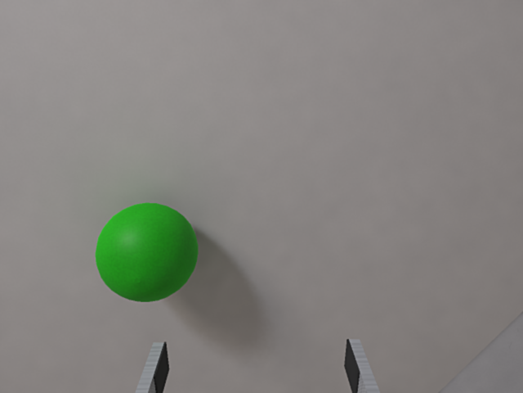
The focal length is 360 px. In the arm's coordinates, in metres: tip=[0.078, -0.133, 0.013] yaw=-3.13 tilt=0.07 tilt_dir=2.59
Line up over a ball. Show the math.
Ball: at (146, 252)
Going straight down, the gripper lands at: (249, 264)
Gap right in the image ~ -0.038 m
Gap up in the image ~ 0.030 m
Image right, in the arm's axes = (cos(yaw), sin(yaw)) = (cos(-3.13), sin(-3.13)) = (-1.000, -0.012)
Image up, in the arm's axes = (-sin(yaw), cos(yaw)) = (0.012, -1.000)
Move = gap right * image right + gap up * image up = -0.038 * (-1.000, -0.012) + 0.030 * (0.012, -1.000) = (0.038, -0.030) m
New position = tip + move = (0.078, -0.133) + (0.038, -0.030) = (0.116, -0.163) m
Length of the move = sqrt(0.038**2 + (-0.030)**2) = 0.048 m
Lined up to begin with (within 0.02 m)? 0.048 >= 0.02, so no
